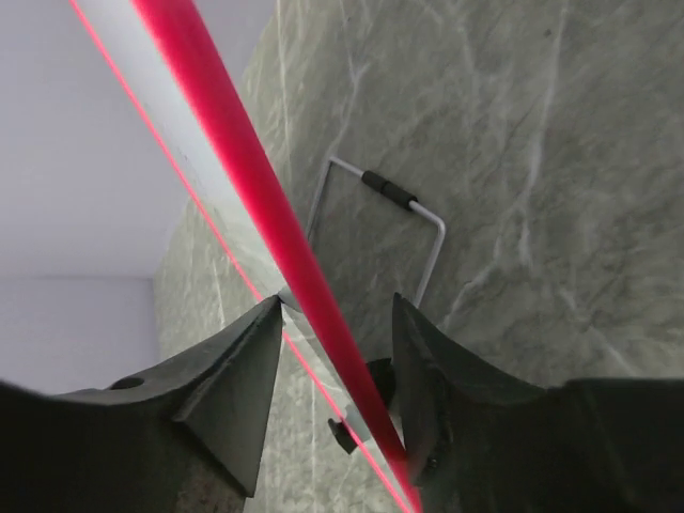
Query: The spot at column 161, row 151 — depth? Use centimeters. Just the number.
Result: 63
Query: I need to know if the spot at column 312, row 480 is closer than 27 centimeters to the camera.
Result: no
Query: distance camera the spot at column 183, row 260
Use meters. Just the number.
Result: 0.78
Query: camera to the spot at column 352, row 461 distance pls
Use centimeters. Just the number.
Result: 32
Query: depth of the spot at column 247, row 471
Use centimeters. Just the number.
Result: 10
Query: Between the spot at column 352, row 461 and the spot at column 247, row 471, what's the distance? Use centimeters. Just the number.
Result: 25
